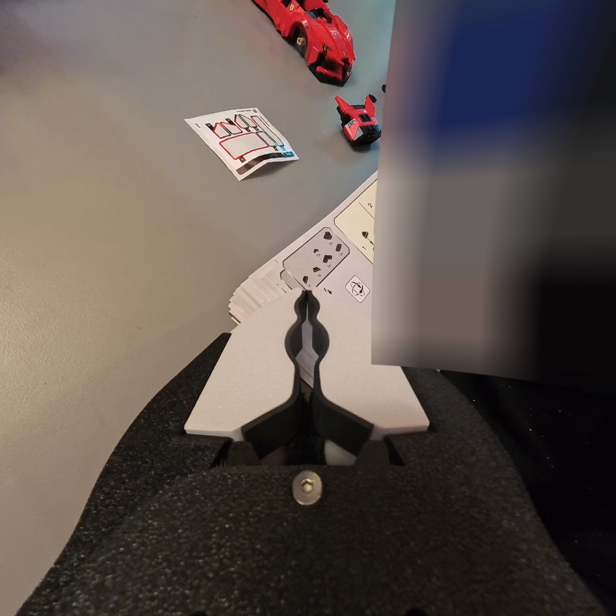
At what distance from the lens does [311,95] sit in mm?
249

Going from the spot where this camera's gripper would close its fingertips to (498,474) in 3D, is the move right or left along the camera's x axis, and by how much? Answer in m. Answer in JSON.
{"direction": "right", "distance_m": 0.041}

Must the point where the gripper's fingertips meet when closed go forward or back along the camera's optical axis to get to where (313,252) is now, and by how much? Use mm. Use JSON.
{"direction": "forward", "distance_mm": 32}

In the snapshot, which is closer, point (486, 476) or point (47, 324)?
point (486, 476)

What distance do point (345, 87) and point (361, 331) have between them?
31.7 centimetres

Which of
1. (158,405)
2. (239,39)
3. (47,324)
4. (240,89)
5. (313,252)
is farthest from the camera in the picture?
(239,39)

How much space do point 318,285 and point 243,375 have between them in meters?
0.10

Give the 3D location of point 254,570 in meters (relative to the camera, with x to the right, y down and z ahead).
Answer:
(-0.008, 0.041, 0.040)

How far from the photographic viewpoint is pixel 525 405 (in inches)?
7.59

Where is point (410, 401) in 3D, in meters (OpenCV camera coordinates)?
(0.028, 0.025, 0.071)

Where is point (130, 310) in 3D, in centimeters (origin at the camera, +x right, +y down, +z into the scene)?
(-8.2, 0.1, 11.9)

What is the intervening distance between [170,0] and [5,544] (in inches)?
13.39

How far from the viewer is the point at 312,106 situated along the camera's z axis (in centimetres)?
24.3

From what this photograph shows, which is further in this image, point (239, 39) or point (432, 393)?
point (239, 39)

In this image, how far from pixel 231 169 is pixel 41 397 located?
0.510 ft

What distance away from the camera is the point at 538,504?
0.581 feet

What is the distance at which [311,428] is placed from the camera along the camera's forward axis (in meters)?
0.14

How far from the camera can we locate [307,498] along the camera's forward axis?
0.05 m

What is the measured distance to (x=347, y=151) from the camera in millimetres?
245

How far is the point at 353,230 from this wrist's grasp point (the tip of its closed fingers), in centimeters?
7.9

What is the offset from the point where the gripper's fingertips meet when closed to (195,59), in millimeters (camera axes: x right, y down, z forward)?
(-84, -178, 50)

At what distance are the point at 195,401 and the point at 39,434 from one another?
0.235 ft

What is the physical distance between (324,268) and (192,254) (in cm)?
8.1

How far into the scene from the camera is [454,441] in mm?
61

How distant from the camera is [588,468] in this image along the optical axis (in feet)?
0.54

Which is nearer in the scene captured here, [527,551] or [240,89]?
[527,551]

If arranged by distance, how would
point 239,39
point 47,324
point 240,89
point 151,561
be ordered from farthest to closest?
point 239,39 > point 240,89 > point 47,324 > point 151,561
